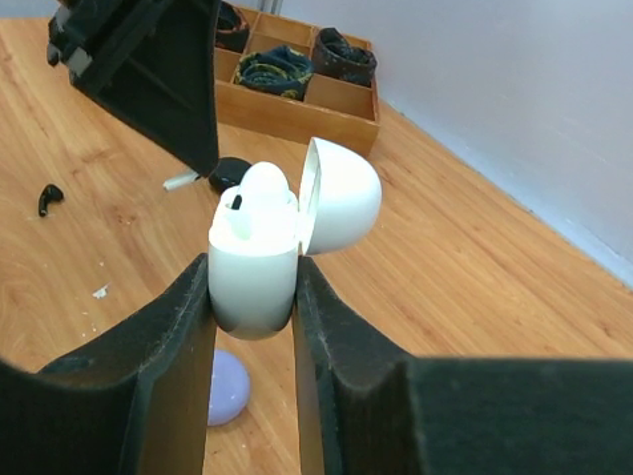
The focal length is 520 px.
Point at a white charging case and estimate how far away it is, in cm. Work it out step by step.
Pixel: (259, 240)
Endpoints: (213, 306), (350, 151)
Apparent size = √((350 − 213)² + (306 − 151)²) = 207 px
Real size ≈ 4.8 cm
Depth = focal length × real size ÷ apparent size = 520 × 4.8 ÷ 207 = 12.1 cm
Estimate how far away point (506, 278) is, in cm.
49.9
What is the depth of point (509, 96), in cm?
63.0
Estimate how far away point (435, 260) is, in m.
0.497
